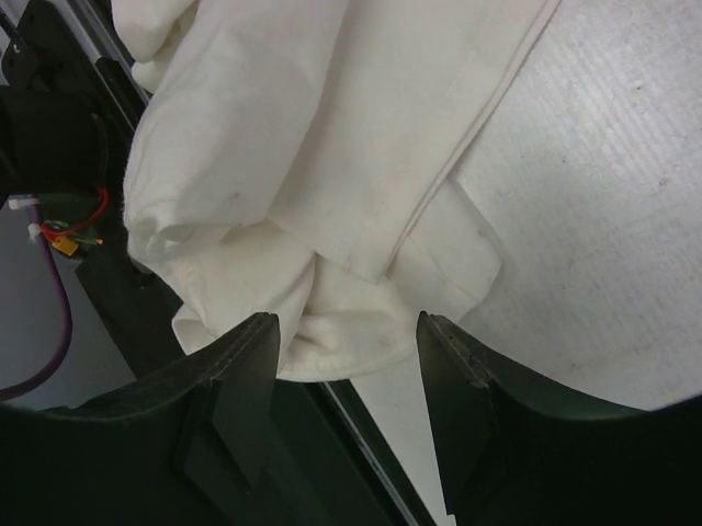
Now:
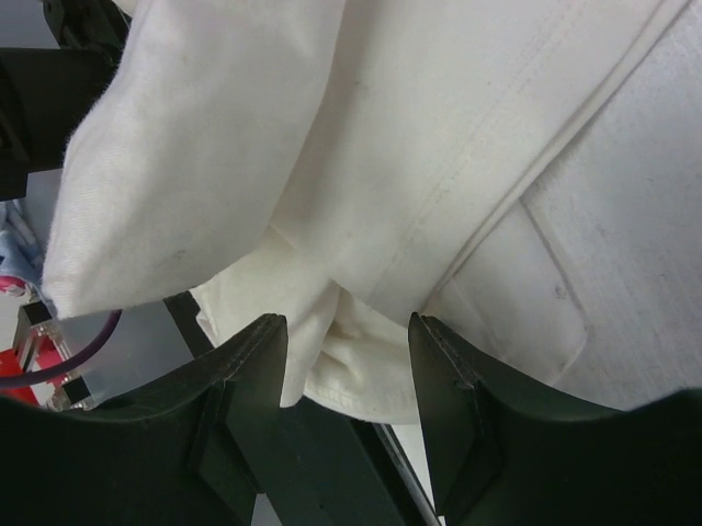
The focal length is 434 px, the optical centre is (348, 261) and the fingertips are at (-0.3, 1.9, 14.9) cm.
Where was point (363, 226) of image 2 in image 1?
[339, 205]
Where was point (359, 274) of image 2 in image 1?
[336, 243]
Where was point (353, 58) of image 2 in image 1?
[330, 89]
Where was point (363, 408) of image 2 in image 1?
[340, 365]
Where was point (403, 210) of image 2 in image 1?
[369, 190]
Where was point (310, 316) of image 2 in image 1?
[294, 289]
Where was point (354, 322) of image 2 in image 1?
[327, 295]
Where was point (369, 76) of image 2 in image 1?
[341, 100]
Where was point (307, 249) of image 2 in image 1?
[295, 228]
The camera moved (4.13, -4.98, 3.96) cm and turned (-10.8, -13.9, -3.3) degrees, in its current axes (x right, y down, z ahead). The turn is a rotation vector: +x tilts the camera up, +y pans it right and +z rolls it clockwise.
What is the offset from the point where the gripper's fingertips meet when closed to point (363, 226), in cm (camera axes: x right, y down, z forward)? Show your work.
Same point in image 1: (339, 205)
Lens distortion: small
Corrected for the turn = (339, 205) rotated by (10.8, 13.9, 3.3) degrees = (454, 118)
Parallax in y = 118 - 226 = -108 px
Pixels from centre = 118 - 261 = -143 px
Depth = (focal length * move down - pixels from centre * move ahead) / parallax = (434 * (-4.98) - (-143) * 3.96) / (-108) = (-2161.32 - (-566.28)) / (-108) = -1595.04 / (-108) = 14.8 cm
Right of the camera = (x - centre x) * depth / focal length = (363 - 348) * 14.8 / 434 = 0.5 cm
Down from the camera = (y - centre y) * depth / focal length = (226 - 261) * 14.8 / 434 = -1.2 cm
Offset = (right, down, depth) - fingertips = (0.5, -1.2, 14.8) - (-0.3, 1.9, 14.9) = (0.8, -3.1, -0.1) cm
Between the fingers? no
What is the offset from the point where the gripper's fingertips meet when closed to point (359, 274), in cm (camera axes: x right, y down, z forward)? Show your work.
Same point in image 1: (336, 243)
Lens distortion: small
Corrected for the turn = (336, 243) rotated by (10.8, 13.9, 3.3) degrees = (448, 160)
Parallax in y = 160 - 274 = -114 px
Pixels from centre = 160 - 261 = -101 px
Depth = (focal length * move down - pixels from centre * move ahead) / parallax = (434 * (-4.98) - (-101) * 3.96) / (-114) = (-2161.32 - (-399.96)) / (-114) = -1761.36 / (-114) = 15.5 cm
Right of the camera = (x - centre x) * depth / focal length = (359 - 348) * 15.5 / 434 = 0.4 cm
Down from the camera = (y - centre y) * depth / focal length = (274 - 261) * 15.5 / 434 = 0.5 cm
Offset = (right, down, depth) - fingertips = (0.4, 0.5, 15.5) - (-0.3, 1.9, 14.9) = (0.7, -1.4, 0.6) cm
Between the fingers? maybe
